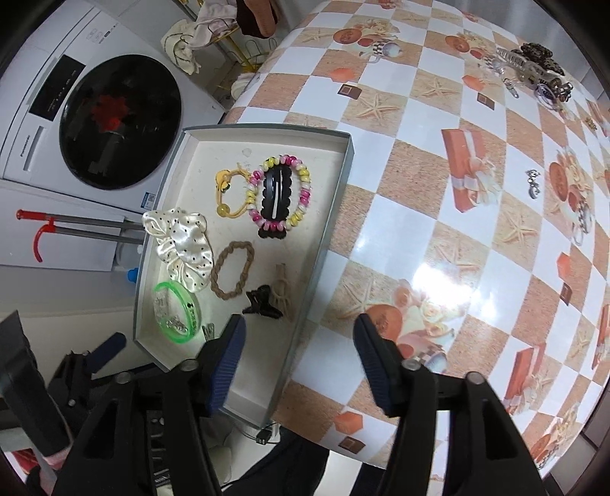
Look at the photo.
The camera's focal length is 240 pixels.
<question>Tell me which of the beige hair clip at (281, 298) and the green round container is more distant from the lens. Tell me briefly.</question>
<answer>The green round container is more distant.</answer>
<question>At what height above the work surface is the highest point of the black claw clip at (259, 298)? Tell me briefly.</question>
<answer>Its top is 2.1 cm up.</answer>
